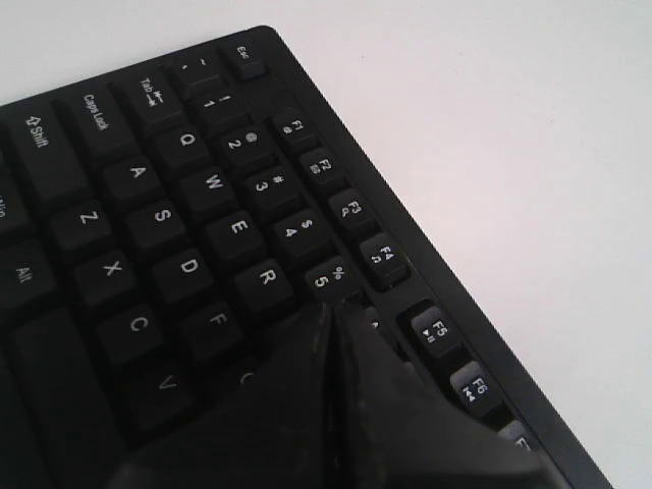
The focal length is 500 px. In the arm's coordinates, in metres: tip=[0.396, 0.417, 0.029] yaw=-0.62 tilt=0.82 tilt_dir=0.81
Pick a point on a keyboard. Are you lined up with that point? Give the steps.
Keyboard: pixel (191, 198)
Where the gripper would land if it went straight down: (315, 381)
Gap right in the picture: about -0.041 m
Gap up in the picture: about 0.056 m
Picture right, in the arm's axes = (cos(yaw), sin(yaw)) = (cos(-0.62), sin(-0.62)) = (0.814, -0.581)
Picture up, in the arm's axes = (-sin(yaw), cos(yaw)) = (0.581, 0.814)
Move = gap right * picture right + gap up * picture up = -0.041 * (0.814, -0.581) + 0.056 * (0.581, 0.814) = (-0.001, 0.069) m
Target = tip + move = (0.396, 0.417) + (-0.001, 0.069) = (0.395, 0.486) m
Length of the move = sqrt((-0.001)^2 + 0.069^2) = 0.069 m
Lined up (within 0.02 m)? 0.069 >= 0.02, so no
